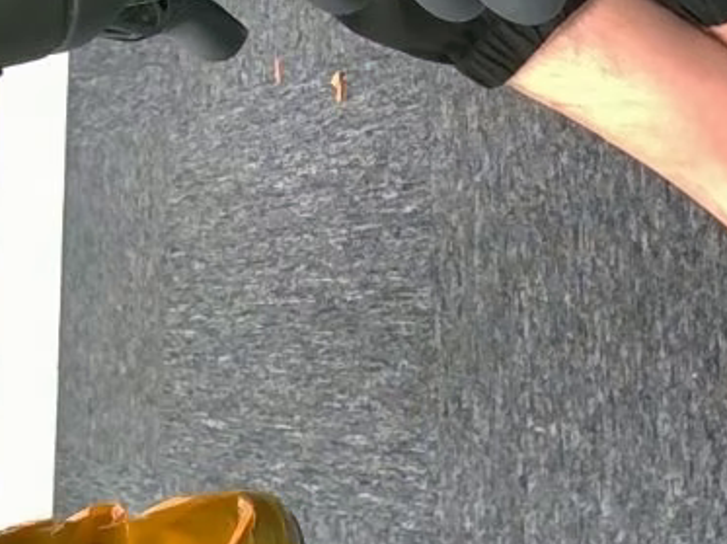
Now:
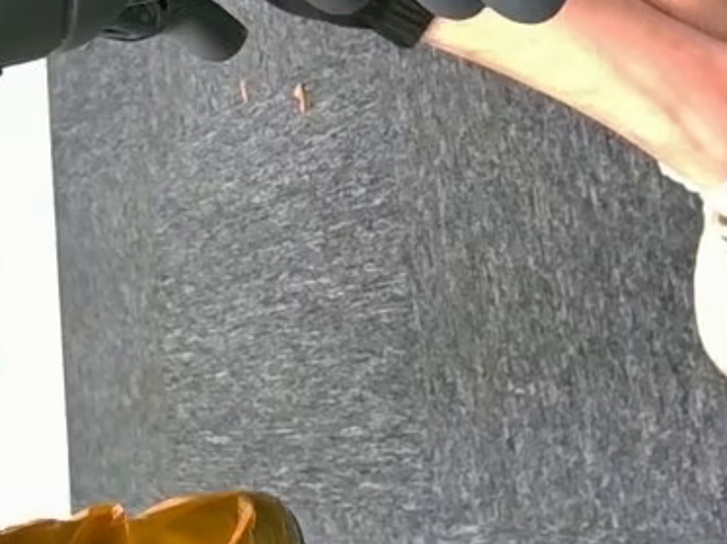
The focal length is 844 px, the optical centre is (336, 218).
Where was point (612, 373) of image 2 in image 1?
[642, 428]
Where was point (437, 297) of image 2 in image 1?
[462, 318]
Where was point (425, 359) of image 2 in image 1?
[442, 380]
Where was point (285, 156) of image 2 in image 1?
[314, 146]
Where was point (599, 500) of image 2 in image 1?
out of view
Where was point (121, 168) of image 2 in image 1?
[139, 130]
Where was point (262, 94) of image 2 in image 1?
[296, 76]
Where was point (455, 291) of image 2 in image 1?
[482, 315]
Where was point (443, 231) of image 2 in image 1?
[476, 251]
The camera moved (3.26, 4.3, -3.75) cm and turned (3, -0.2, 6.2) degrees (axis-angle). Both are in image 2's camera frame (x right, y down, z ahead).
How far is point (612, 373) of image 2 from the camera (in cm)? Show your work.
In image 1: (642, 428)
Lens distortion: small
Corrected for the turn = (642, 428) rotated by (-3, 0.2, -6.2) degrees = (673, 441)
Parallax in y = 441 - 373 = 68 px
Pixels from centre = 441 - 218 = 223 px
Depth = (focal length * move down - pixels from centre * move ahead) / parallax = (844 * 4.3 - 223 * (-3.75)) / 68 = (3629.2 - (-836.25)) / 68 = 4465.45 / 68 = 65.7 cm
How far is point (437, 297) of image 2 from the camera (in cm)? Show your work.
In image 1: (462, 318)
Lens distortion: small
Corrected for the turn = (462, 318) rotated by (-3, 0.2, -6.2) degrees = (478, 349)
Parallax in y = 349 - 297 = 52 px
Pixels from centre = 349 - 218 = 131 px
Depth = (focal length * move down - pixels from centre * move ahead) / parallax = (844 * 4.3 - 131 * (-3.75)) / 52 = (3629.2 - (-491.25)) / 52 = 4120.45 / 52 = 79.2 cm
